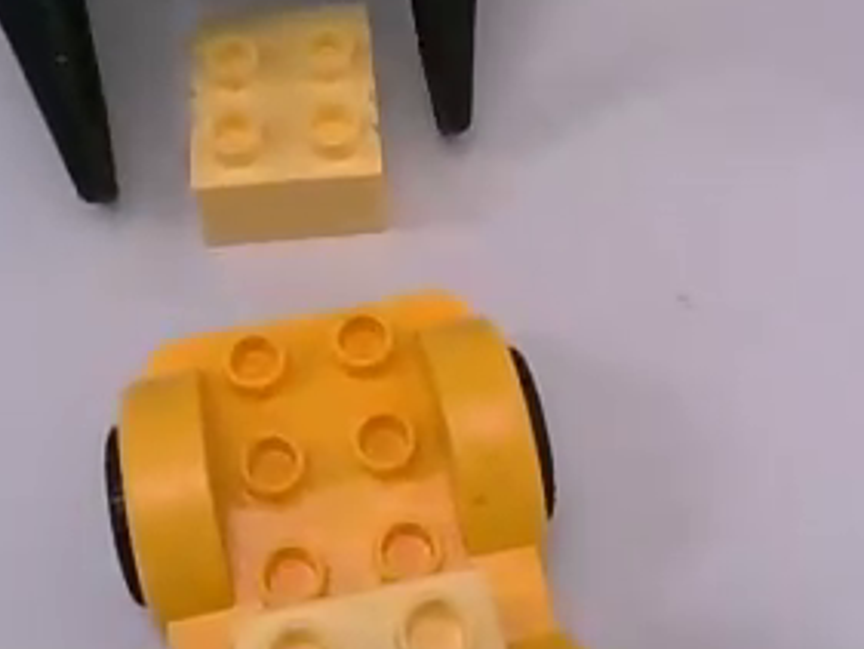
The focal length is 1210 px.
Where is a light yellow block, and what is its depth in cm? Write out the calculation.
Position in the image: (281, 93)
Edges: (271, 16), (295, 239)
Apparent size = sqrt((295 - 271)^2 + (239 - 16)^2) = 224 px
Physical size: about 4.0 cm
Distance = focal length * physical size / apparent size = 1210 * 4.0 / 224 = 21.6 cm
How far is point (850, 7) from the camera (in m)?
0.238
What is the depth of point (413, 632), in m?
0.140
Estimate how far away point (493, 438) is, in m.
0.162
